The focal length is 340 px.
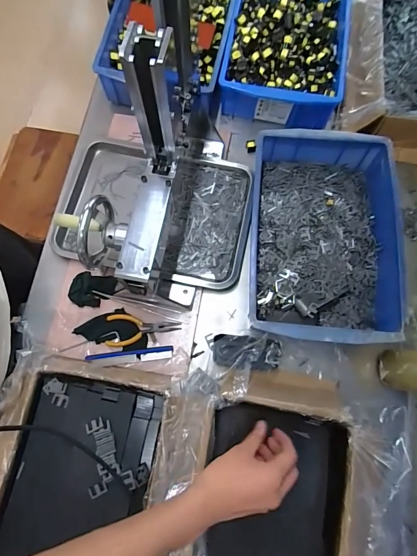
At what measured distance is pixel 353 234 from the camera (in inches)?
23.03

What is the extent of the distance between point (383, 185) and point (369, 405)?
0.383 meters

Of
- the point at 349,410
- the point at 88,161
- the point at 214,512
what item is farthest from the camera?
the point at 88,161

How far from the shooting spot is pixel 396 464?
42.9 centimetres

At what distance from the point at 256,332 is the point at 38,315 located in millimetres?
385

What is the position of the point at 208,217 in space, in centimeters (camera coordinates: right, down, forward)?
(0.0, -11.3, 63.3)

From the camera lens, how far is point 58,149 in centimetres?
90.3

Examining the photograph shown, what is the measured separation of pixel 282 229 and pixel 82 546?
1.651ft

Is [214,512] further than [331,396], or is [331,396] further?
[331,396]

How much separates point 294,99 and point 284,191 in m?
0.173

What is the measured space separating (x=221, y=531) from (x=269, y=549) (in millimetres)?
76

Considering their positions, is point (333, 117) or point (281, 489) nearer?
point (281, 489)

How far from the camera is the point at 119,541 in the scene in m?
0.340

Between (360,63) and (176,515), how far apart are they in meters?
0.832

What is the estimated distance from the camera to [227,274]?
1.980 feet

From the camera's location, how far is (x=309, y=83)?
0.637 meters

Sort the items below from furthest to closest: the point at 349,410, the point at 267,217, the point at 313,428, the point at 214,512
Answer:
the point at 267,217
the point at 313,428
the point at 349,410
the point at 214,512

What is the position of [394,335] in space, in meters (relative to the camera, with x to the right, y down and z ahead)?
(0.272, 0.084, 0.492)

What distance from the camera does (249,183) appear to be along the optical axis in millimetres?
651

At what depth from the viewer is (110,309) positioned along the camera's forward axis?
0.589m

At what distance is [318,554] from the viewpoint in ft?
1.588

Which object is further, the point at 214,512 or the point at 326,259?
the point at 326,259

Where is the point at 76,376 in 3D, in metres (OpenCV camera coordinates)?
(-0.201, 0.149, 0.510)
